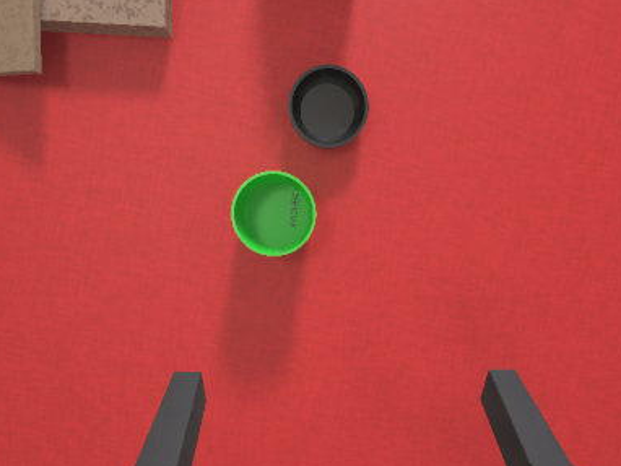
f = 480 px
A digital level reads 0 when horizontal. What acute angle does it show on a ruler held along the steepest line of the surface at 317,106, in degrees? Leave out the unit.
0

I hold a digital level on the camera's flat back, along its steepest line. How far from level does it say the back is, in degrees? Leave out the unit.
2

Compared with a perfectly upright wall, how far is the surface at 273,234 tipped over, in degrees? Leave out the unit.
90

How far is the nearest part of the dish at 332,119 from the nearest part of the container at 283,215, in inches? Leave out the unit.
1.2

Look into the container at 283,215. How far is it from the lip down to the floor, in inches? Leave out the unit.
1.6

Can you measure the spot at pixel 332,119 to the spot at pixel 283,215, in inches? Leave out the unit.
3.2

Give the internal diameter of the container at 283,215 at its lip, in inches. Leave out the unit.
2.1

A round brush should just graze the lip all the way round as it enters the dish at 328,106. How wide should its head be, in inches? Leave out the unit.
2.1

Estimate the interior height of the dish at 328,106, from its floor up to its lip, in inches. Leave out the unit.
0.6

